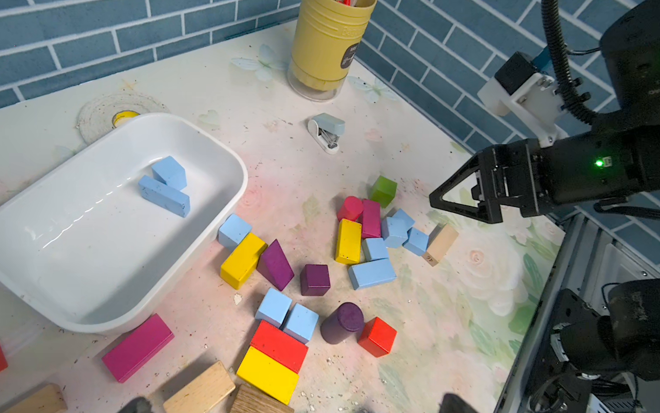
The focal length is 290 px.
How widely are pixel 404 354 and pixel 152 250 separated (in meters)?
0.328

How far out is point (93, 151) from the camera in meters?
0.304

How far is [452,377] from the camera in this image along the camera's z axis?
369 millimetres

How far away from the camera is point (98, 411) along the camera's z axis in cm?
22.8

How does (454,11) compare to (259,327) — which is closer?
(259,327)

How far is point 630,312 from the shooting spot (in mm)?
374

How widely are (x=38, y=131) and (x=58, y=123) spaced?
0.026 m

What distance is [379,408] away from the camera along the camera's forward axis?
31.8cm

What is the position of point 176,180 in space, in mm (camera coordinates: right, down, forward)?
(-197, -30, 356)

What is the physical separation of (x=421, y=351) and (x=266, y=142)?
0.361 m

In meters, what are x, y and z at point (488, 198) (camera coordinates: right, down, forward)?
(0.146, -0.005, 0.297)

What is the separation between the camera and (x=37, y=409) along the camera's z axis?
0.676ft

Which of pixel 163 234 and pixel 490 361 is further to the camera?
pixel 490 361

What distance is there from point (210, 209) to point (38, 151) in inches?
8.96

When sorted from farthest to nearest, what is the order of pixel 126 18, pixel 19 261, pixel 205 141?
1. pixel 126 18
2. pixel 205 141
3. pixel 19 261

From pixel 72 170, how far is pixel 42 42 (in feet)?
0.723

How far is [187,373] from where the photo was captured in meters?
0.268

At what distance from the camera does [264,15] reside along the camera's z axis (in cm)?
68.5

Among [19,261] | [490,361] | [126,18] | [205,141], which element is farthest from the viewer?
[126,18]

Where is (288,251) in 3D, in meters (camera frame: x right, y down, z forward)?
(-0.057, 0.058, 0.382)

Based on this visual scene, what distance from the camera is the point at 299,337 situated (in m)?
0.304

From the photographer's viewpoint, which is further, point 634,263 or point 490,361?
point 634,263

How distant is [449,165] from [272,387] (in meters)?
0.500
